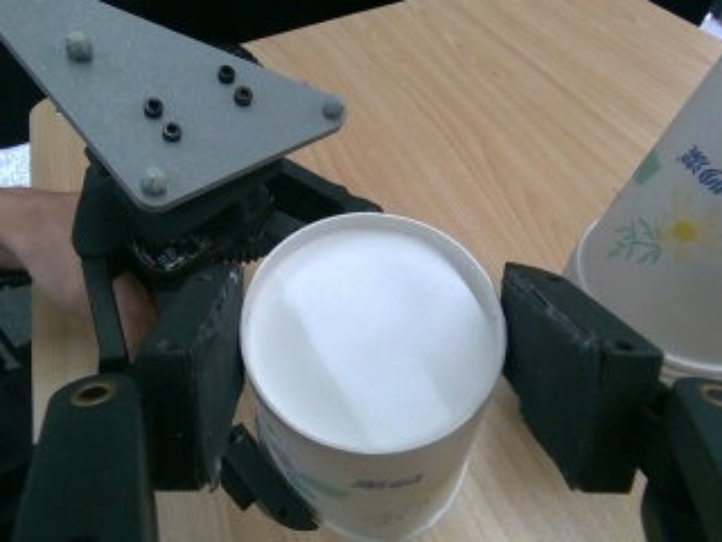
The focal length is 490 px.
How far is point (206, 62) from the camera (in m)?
0.118
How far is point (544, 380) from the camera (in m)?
0.080
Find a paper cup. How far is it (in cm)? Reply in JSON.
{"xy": [373, 321], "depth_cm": 8.9}
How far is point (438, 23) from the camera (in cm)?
48.8
